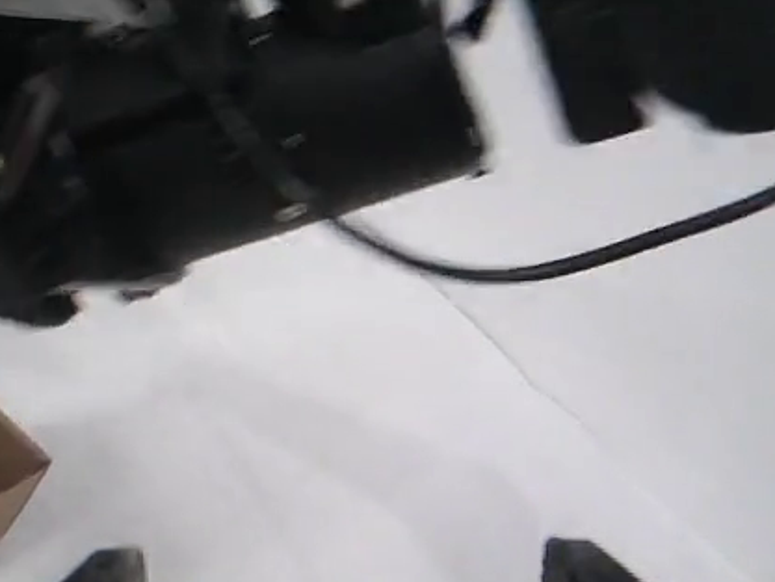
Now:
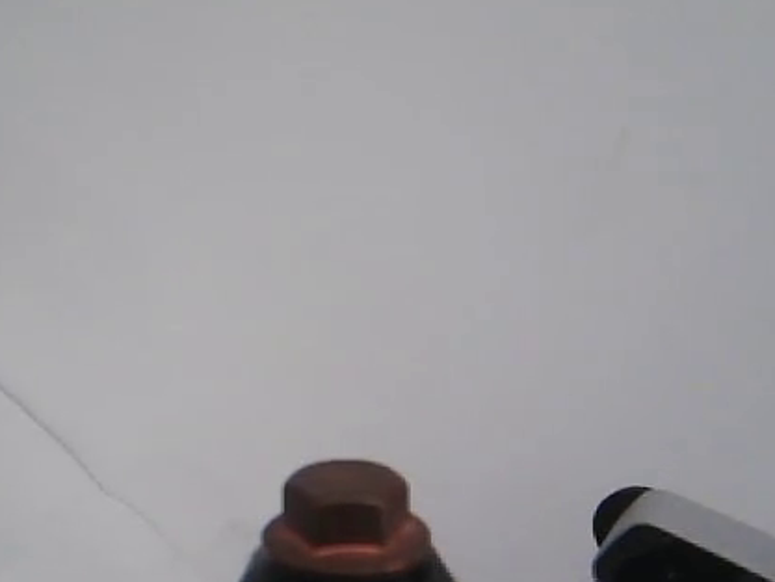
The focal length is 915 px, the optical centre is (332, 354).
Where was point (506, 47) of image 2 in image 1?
out of view
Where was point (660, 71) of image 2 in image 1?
out of view
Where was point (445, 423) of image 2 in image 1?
out of view
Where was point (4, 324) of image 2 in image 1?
[442, 223]
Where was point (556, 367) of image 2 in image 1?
out of view
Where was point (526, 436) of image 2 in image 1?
out of view
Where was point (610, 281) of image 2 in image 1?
out of view
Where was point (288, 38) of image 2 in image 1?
out of view
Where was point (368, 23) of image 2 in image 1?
out of view
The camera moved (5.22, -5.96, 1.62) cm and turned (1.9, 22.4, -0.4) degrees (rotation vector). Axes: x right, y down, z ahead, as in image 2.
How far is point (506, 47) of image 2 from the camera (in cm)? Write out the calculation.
In image 1: out of view, so can't triangulate
Depth ≈ 61.0 cm
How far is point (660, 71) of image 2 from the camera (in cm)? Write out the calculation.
In image 1: out of view, so can't triangulate
Depth ≈ 59.7 cm
